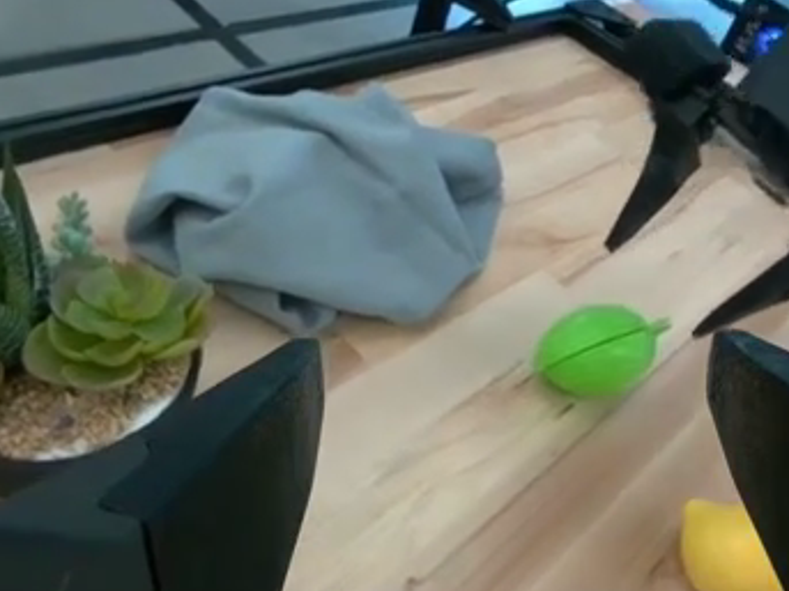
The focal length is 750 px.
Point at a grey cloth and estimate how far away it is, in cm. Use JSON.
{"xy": [323, 203], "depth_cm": 39.9}
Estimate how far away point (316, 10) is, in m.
2.59
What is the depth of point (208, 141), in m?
0.44
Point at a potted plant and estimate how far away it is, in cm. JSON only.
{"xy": [35, 341], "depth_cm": 26.6}
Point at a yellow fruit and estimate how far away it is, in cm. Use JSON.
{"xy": [725, 562], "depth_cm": 32.8}
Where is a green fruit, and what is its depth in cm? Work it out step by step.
Location: (599, 346)
Opposite edges: (547, 333), (650, 368)
Span in the image = sqrt((650 - 547)^2 + (368 - 333)^2) = 109 px
Physical span ≈ 5.8 cm
Depth = focal length * physical span / span in the image = 750 * 5.8 / 109 = 39.9 cm
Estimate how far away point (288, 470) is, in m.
0.09
